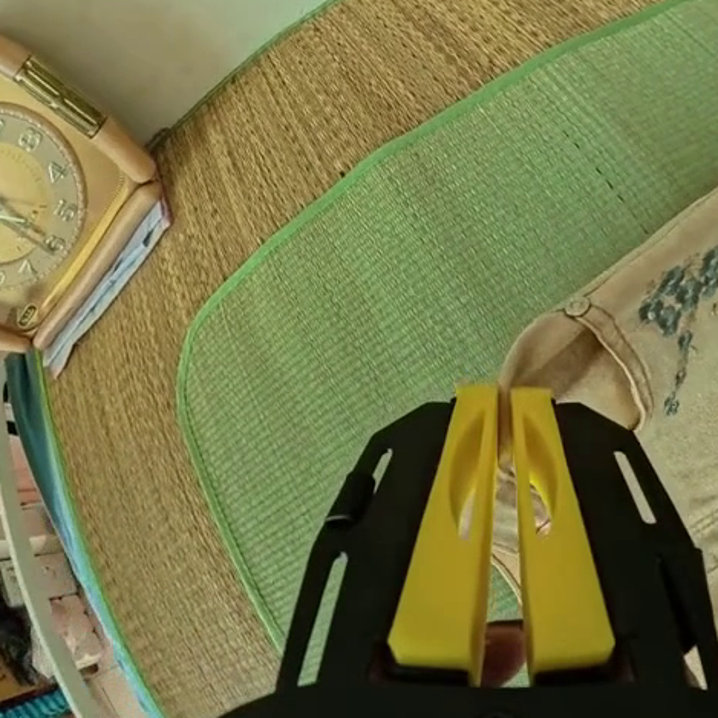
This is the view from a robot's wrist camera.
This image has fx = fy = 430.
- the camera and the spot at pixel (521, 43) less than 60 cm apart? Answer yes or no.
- yes
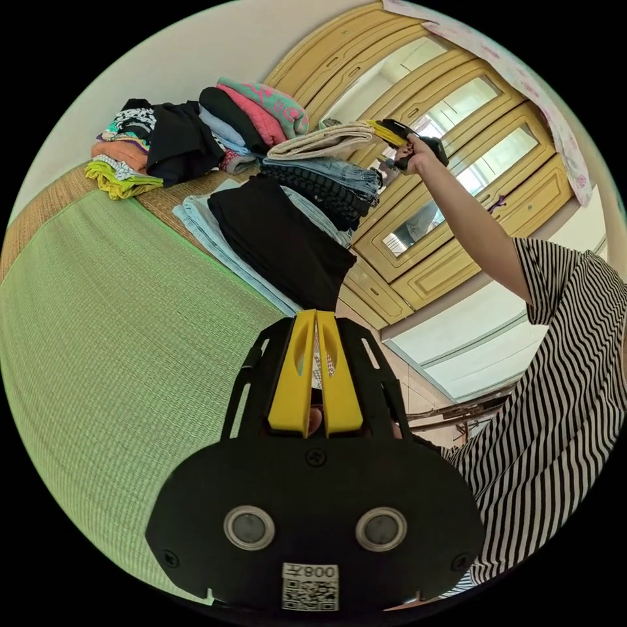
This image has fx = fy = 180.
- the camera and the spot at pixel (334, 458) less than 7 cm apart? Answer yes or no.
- yes
